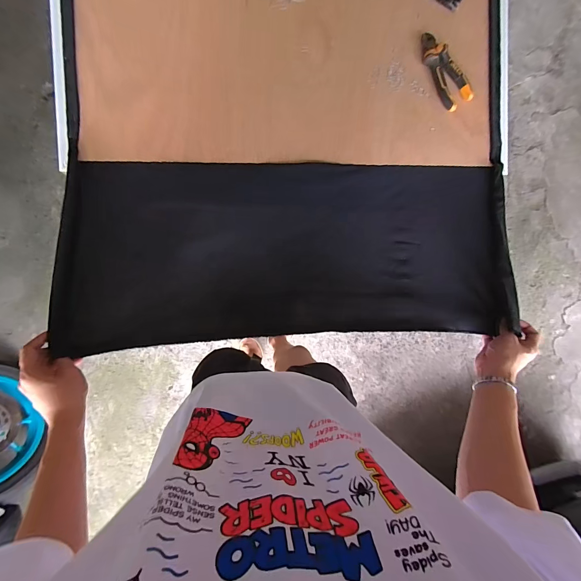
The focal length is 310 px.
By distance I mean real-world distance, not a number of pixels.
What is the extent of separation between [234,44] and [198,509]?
0.708 meters

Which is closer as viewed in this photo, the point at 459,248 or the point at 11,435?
the point at 459,248

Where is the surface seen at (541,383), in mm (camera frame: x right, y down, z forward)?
(1282, 477, 1569)

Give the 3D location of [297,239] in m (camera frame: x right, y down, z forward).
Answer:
(0.016, -0.108, 0.654)

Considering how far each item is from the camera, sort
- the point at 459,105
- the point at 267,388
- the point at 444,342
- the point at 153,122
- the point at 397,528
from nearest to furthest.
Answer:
the point at 397,528, the point at 267,388, the point at 153,122, the point at 459,105, the point at 444,342

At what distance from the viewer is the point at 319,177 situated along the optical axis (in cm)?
62.1

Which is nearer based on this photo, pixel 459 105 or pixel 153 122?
pixel 153 122

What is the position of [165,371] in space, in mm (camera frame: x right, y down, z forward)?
(-534, 349, 1315)

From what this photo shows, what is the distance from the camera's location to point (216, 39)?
0.562 m

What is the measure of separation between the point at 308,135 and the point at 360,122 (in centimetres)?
10.6

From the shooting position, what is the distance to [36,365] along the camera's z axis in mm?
451

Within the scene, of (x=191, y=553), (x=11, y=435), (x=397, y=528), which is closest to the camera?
(x=191, y=553)

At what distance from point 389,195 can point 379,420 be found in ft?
3.912

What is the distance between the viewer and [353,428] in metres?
0.425

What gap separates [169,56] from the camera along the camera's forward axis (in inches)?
21.88

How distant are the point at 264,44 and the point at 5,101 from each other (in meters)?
1.298

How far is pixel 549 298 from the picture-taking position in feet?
5.096

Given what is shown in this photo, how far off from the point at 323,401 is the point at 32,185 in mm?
1510

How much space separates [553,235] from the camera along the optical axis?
157.2 centimetres

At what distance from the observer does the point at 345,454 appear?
1.127ft

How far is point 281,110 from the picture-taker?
58.9 centimetres

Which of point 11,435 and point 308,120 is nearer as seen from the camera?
point 308,120

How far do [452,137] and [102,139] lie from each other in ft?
2.183
